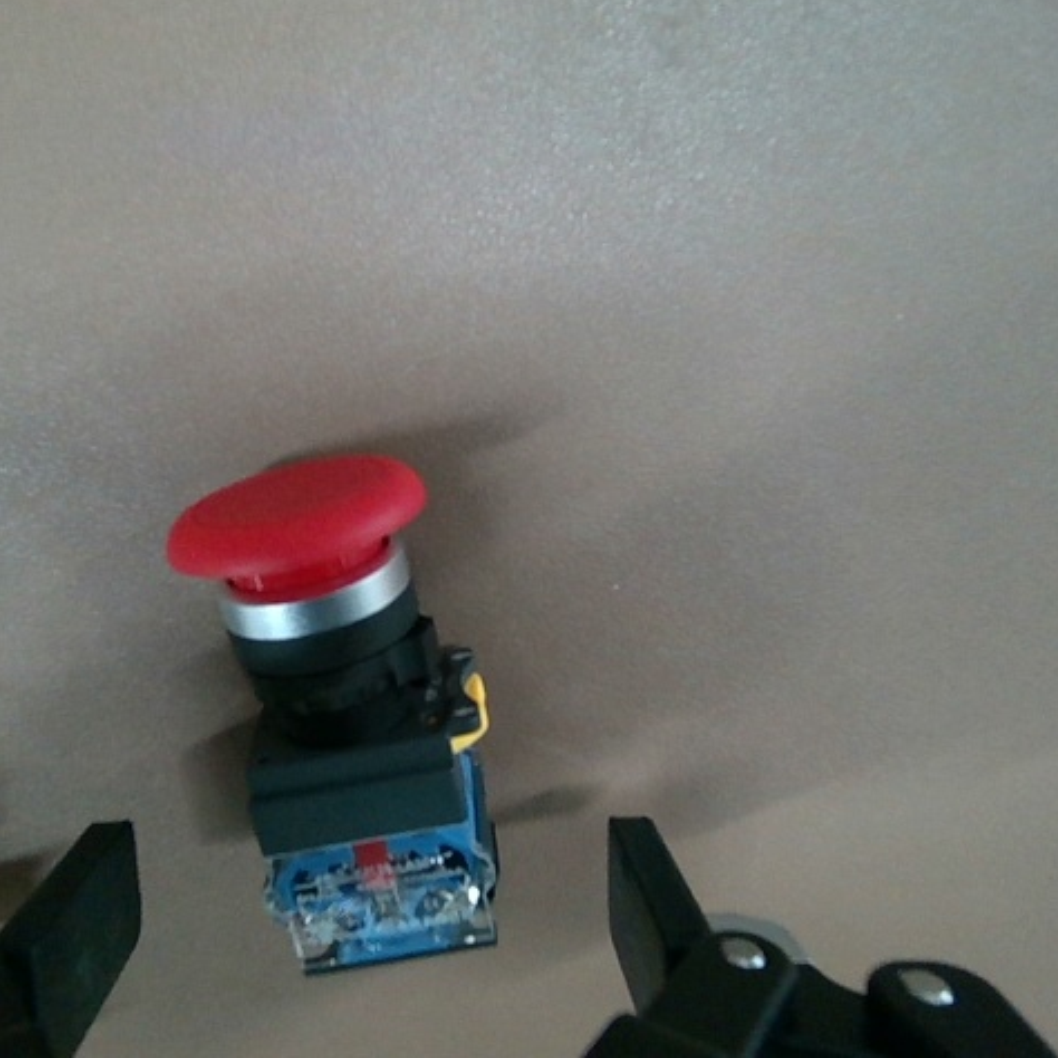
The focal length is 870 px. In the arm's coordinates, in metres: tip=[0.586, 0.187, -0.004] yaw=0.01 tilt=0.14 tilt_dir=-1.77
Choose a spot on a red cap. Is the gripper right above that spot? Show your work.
Red cap: pixel (302, 527)
Spot straight below the gripper: (372, 840)
Error right in the image: about -0.006 m
Error up in the image: about 0.067 m
Image right, in the arm's axes = (cos(yaw), sin(yaw)) = (cos(0.01), sin(0.01)) = (1.000, 0.010)
Image up, in the arm's axes = (-sin(yaw), cos(yaw)) = (-0.010, 1.000)
Move = error right * image right + error up * image up = -0.006 * (1.000, 0.010) + 0.067 * (-0.010, 1.000) = (-0.007, 0.067) m
Goal = tip + move = (0.586, 0.187) + (-0.007, 0.067) = (0.579, 0.254) m
Length of the move = sqrt((-0.007)^2 + 0.067^2) = 0.067 m
Lined up (within 0.02 m)? 0.067 >= 0.02, so no
